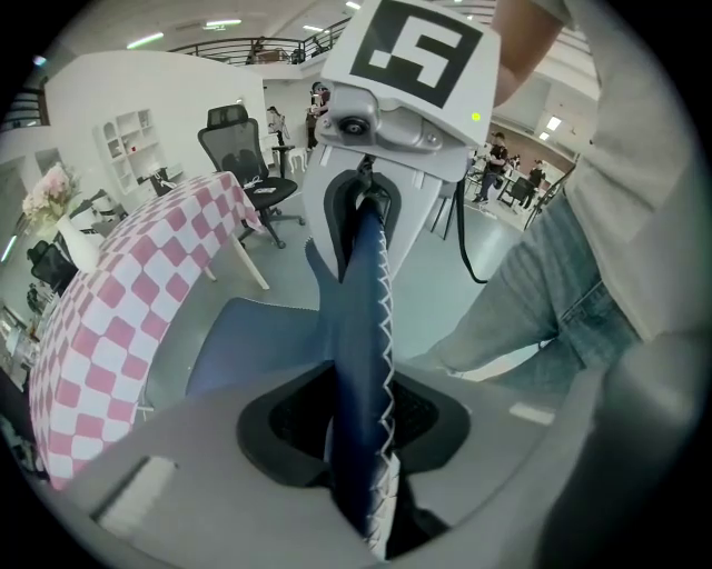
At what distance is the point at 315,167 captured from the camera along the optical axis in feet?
0.354

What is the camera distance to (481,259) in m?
1.441

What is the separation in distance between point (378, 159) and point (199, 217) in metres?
0.661

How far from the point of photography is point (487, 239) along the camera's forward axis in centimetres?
168.5

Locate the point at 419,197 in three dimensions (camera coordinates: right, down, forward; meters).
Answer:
(0.047, -0.057, 0.102)

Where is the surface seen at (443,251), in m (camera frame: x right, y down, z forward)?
(0.848, -0.270, 1.413)

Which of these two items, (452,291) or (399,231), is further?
(452,291)

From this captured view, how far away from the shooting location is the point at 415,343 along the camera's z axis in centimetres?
89.4

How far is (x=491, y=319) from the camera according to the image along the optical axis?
1.197 feet

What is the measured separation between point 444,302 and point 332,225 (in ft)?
3.846

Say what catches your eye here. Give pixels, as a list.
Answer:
- thin blue backrest (362,323)
- table (121,290)

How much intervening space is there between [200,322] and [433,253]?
190.3 centimetres

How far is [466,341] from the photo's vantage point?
17.47 inches

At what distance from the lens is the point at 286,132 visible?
3.223 metres

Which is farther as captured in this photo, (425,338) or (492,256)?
(492,256)

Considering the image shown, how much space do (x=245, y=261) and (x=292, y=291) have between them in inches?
13.93

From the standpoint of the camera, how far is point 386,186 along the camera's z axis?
10.7cm
